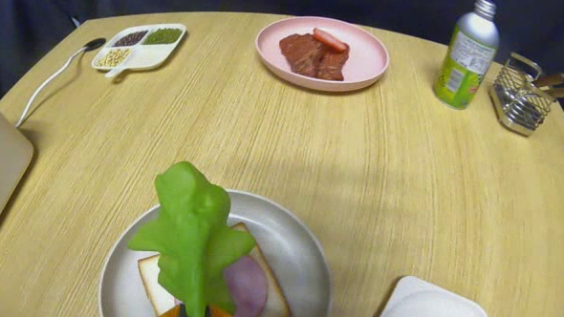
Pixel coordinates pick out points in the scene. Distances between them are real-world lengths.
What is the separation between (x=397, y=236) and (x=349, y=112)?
18.1 centimetres

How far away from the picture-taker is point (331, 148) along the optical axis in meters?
0.352

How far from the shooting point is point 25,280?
23.0cm

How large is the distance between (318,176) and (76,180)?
284 millimetres

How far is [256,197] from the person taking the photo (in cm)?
27.7

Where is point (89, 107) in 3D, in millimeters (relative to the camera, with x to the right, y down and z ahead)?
(-285, -97, 406)

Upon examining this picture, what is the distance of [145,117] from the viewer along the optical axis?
38.7 centimetres

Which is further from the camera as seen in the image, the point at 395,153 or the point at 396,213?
the point at 395,153

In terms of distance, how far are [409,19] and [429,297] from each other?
1.813 ft

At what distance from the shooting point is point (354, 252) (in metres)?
0.279

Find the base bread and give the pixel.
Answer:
(271,302)

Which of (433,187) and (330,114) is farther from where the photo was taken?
(330,114)

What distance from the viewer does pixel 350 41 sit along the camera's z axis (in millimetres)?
488

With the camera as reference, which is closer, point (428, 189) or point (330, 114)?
point (428, 189)

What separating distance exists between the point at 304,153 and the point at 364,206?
0.308ft

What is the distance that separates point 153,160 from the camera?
340mm

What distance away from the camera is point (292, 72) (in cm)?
42.1

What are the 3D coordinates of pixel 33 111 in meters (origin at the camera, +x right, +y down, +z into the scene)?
(-0.416, -0.108, 0.412)
